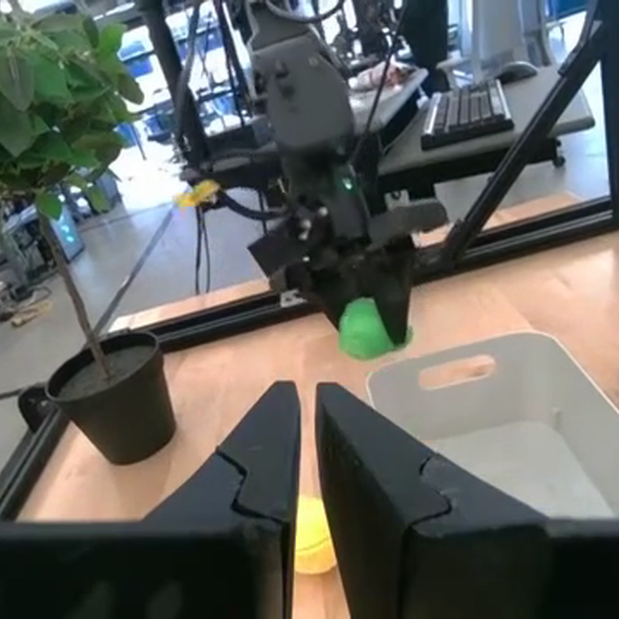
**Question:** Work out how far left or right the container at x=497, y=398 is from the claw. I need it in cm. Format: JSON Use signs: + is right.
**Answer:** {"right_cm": 17.7}

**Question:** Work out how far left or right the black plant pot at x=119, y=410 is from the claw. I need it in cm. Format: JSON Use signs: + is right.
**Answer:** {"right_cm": -14.2}

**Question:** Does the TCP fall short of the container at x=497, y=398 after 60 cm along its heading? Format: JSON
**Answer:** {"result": false}

